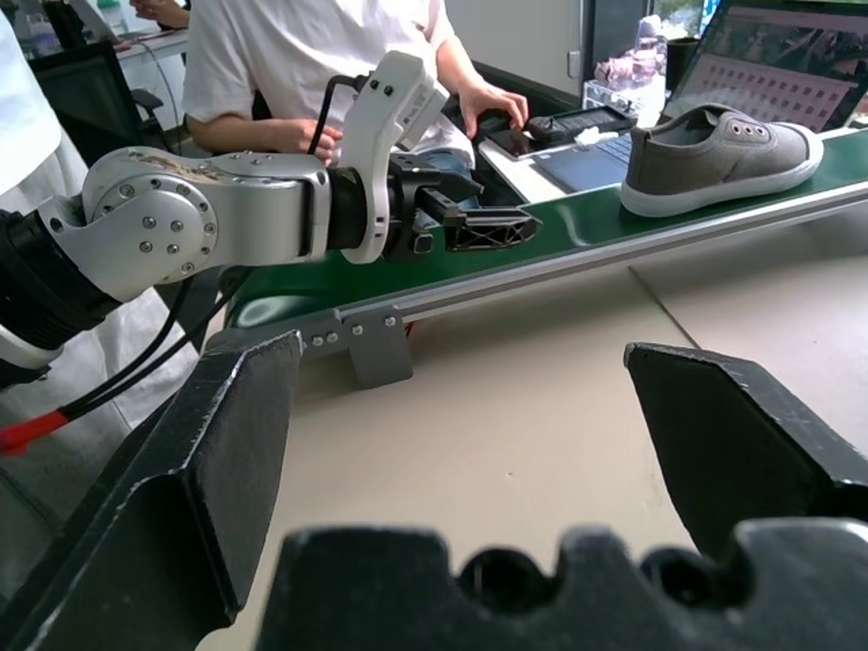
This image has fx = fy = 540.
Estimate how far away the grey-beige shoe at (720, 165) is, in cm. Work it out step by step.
Real size: about 6.8 cm
Edges: (707, 104), (728, 200)
Size in the image = sqrt((728 - 707)^2 + (200 - 104)^2) = 98 px
Distance = focal length * real size / size in the image = 540 * 6.8 / 98 = 37.5 cm
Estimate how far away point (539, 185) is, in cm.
85.1
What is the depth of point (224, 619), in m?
0.068
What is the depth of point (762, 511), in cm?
6.8
